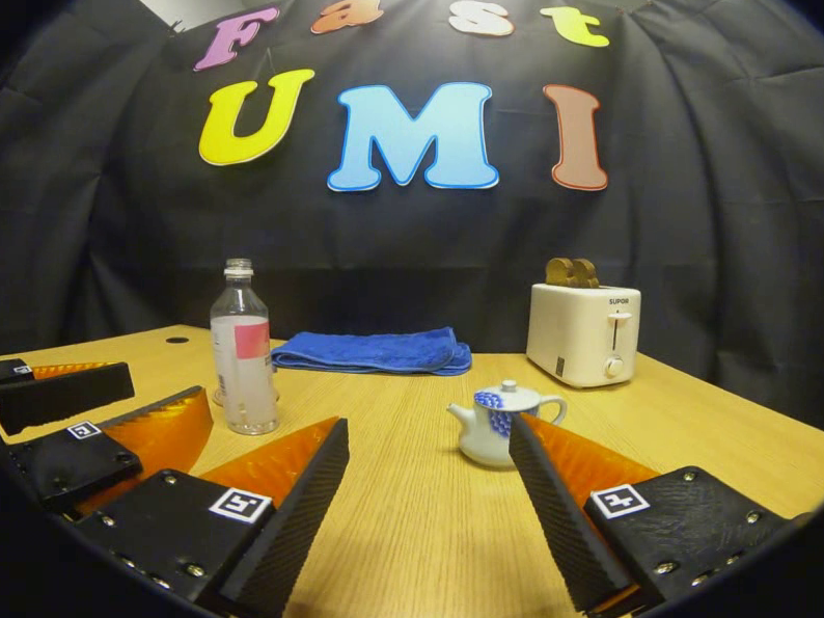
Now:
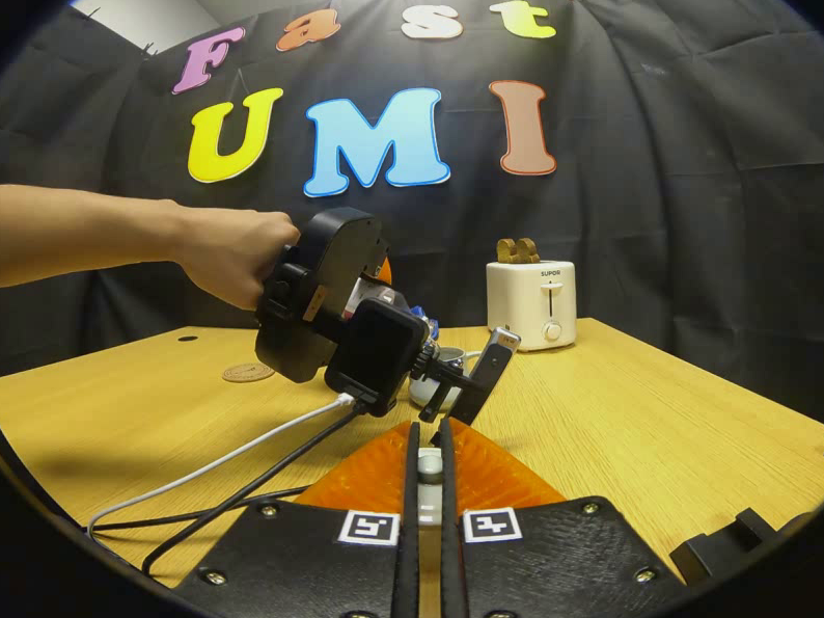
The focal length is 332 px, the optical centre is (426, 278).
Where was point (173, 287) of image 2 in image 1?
[166, 279]
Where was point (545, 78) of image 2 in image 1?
[598, 87]
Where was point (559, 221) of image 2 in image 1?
[607, 243]
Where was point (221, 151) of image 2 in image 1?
[238, 132]
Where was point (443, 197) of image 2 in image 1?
[487, 205]
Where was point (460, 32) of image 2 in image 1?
[511, 31]
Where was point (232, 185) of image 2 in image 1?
[246, 170]
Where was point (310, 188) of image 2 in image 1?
[335, 181]
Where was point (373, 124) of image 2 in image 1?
[413, 116]
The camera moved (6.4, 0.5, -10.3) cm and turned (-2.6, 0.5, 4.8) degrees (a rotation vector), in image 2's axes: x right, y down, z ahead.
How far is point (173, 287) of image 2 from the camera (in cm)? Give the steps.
Match in image 1: (166, 279)
Lens distortion: too large to triangulate
Estimated depth ≈ 73.7 cm
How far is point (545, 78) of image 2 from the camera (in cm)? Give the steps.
Match in image 1: (598, 87)
Lens distortion: too large to triangulate
Estimated depth ≈ 73.1 cm
